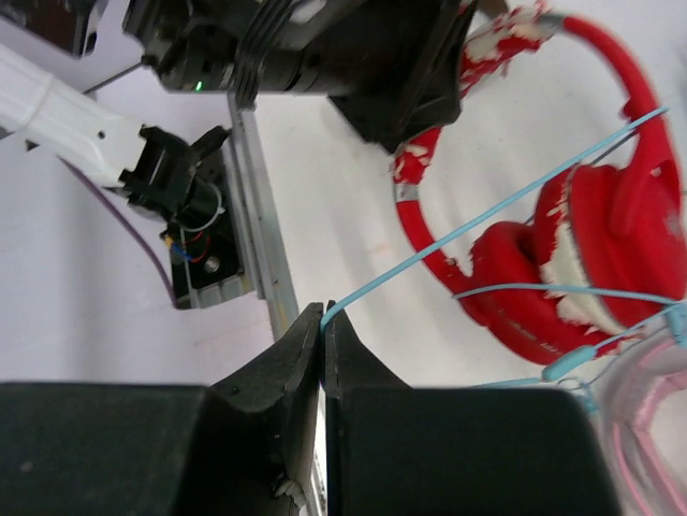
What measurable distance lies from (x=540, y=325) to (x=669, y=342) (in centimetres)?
20.9

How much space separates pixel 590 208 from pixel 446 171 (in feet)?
0.87

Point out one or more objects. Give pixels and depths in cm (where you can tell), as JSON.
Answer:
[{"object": "thin pale blue cable", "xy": [480, 217]}, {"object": "red earcups", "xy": [595, 253], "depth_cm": 19.7}]

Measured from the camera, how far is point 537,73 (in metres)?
0.45

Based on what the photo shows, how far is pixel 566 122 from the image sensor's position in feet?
1.41

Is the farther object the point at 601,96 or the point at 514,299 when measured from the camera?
the point at 601,96

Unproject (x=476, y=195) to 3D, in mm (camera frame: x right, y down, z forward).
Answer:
(138, -72, 437)

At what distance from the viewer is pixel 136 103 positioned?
639 mm

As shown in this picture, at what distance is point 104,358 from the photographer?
531mm

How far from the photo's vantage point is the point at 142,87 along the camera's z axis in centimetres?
64.5

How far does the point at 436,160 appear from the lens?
461 millimetres

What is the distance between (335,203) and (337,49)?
1.008 feet

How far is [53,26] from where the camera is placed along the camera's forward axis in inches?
5.52

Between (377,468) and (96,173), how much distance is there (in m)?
0.42

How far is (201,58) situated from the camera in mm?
154

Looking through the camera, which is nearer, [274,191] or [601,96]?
[601,96]

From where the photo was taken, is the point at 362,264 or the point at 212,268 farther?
the point at 212,268

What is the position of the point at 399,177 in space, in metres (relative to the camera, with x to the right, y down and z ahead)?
(0.040, -0.062, 0.302)
